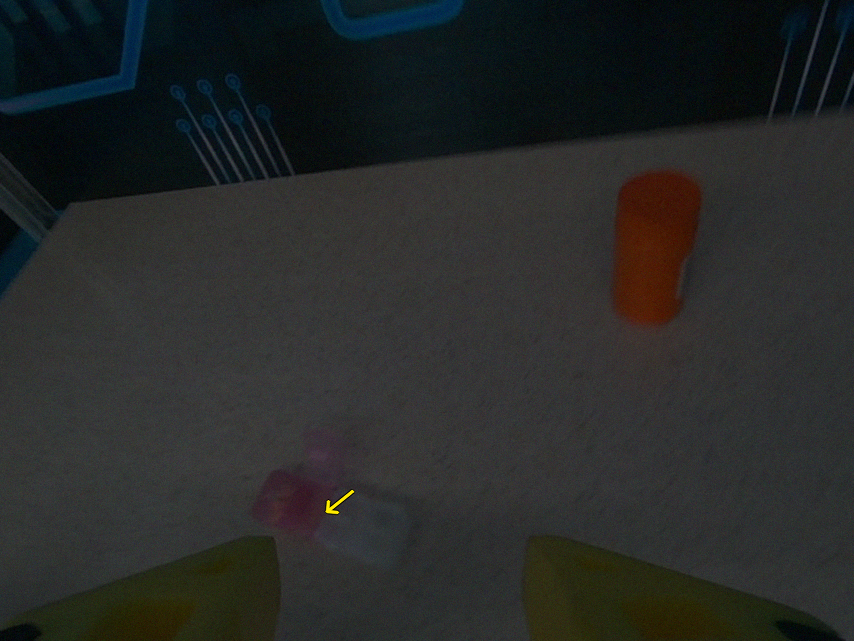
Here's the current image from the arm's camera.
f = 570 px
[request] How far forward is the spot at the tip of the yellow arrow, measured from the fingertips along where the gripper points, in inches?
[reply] The spot at the tip of the yellow arrow: 9 in.
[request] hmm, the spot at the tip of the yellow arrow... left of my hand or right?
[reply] Looks like left.
